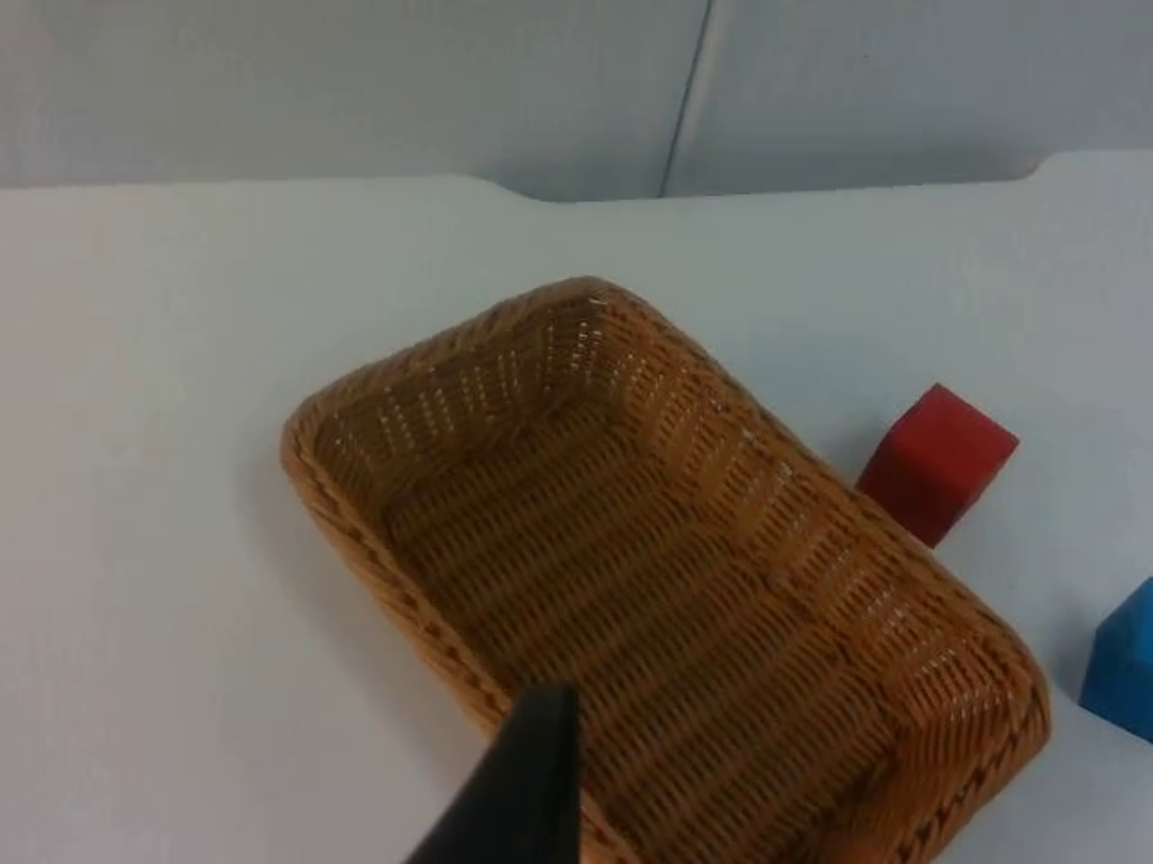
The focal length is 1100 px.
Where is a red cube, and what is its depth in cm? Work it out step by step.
Pixel: (939, 458)
Opposite edges: (891, 427), (977, 496)
Size in pixels = √((977 - 891)² + (496 - 427)²) = 110 px
Real size ≈ 5.0 cm
Depth = focal length · real size / size in pixels = 1100 · 5.0 / 110 = 50.0 cm
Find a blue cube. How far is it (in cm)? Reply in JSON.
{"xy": [1119, 679], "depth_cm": 48.6}
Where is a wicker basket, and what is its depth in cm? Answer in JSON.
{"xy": [553, 490], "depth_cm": 52.7}
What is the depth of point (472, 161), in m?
0.671
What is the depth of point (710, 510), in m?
0.528
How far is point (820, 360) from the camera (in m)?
0.625
